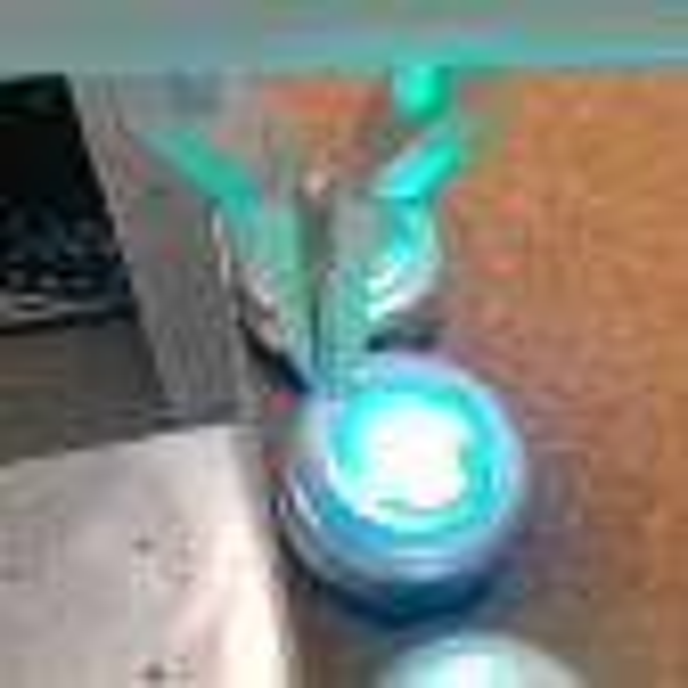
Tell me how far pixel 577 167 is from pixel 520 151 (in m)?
0.023

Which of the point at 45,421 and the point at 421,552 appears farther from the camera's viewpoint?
the point at 45,421

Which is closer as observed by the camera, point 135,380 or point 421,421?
point 421,421

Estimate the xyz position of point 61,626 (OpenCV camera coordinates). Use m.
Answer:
(-0.220, 0.213, 0.659)

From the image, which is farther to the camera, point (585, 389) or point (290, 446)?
point (585, 389)

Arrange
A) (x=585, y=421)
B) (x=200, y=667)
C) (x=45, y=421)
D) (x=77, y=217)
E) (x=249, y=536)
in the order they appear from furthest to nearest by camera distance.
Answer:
1. (x=77, y=217)
2. (x=45, y=421)
3. (x=249, y=536)
4. (x=200, y=667)
5. (x=585, y=421)

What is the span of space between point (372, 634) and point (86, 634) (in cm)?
48.6

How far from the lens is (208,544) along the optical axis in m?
0.694

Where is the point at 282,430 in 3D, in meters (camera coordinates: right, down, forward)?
(-0.022, 0.027, 0.270)

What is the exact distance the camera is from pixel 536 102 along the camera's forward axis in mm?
359

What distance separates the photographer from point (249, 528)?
2.302 feet

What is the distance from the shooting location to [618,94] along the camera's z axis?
36.2 centimetres

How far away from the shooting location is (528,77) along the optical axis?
36.7 centimetres

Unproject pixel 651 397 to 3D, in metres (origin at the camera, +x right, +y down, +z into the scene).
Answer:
(0.097, 0.017, 0.282)

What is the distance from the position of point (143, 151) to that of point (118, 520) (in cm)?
65.0

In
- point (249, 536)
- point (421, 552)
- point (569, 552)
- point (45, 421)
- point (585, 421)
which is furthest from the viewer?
point (45, 421)

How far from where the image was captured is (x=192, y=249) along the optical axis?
1359mm

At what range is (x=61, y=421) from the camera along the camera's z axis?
1801mm

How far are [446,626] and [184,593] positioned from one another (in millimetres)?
475

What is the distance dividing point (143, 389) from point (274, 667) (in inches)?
50.06

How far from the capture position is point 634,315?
300 mm

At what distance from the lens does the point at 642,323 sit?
298mm
